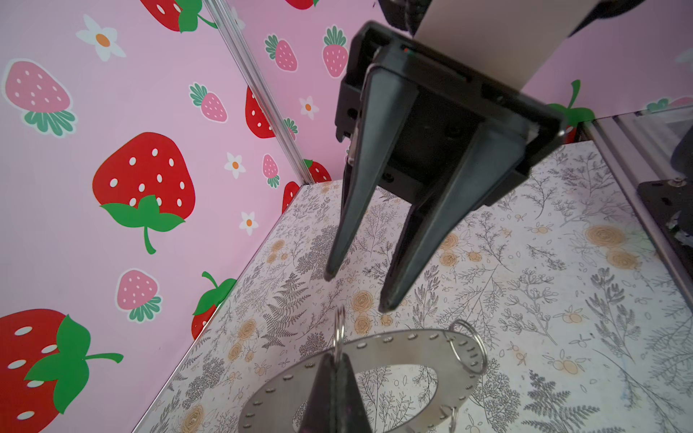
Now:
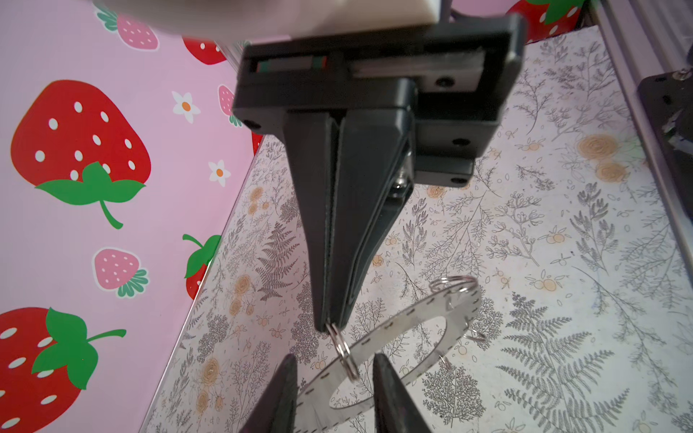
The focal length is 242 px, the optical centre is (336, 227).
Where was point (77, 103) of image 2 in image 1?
[155, 149]
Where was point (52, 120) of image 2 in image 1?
[132, 158]
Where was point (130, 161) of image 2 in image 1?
[179, 199]
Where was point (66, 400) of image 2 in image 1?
[41, 420]
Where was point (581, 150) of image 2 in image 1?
[590, 237]
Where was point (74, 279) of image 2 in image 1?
[98, 292]
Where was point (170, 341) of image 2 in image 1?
[161, 379]
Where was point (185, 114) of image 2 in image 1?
[233, 171]
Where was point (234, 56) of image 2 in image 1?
[282, 134]
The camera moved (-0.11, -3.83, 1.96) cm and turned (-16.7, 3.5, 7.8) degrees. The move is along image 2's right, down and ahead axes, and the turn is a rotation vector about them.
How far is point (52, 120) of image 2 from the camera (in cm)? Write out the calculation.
In image 1: (132, 158)
Lens distortion: small
Corrected for the turn = (132, 158) rotated by (16.7, -3.5, -7.8) degrees = (62, 102)
Disparity in y = 102 - 120 = -18 px
Pixels from centre = 102 - 227 = -125 px
Depth = (focal length × move down - pixels from centre × move ahead) / disparity = (242 × (-3.83) - (-125) × 1.96) / (-18) = (-926.86 - (-245)) / (-18) = -681.86 / (-18) = 37.9 cm
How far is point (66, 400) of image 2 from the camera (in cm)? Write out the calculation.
In image 1: (41, 420)
Lens distortion: small, but non-square pixels can throw off triangulation
Depth ≈ 37.7 cm
